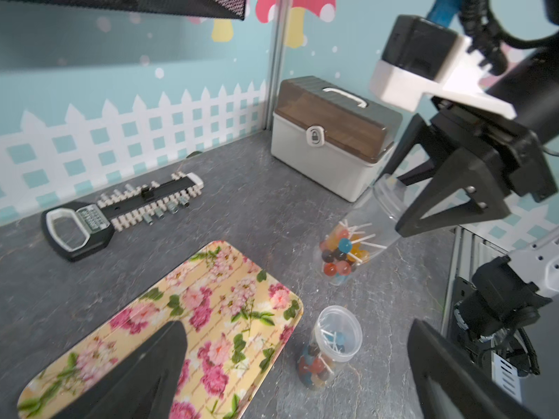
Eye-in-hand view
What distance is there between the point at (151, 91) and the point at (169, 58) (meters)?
0.082 m
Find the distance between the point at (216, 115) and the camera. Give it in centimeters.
73.7 cm
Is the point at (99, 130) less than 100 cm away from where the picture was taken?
yes
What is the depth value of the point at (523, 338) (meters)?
0.420 m
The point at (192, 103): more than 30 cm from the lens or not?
yes
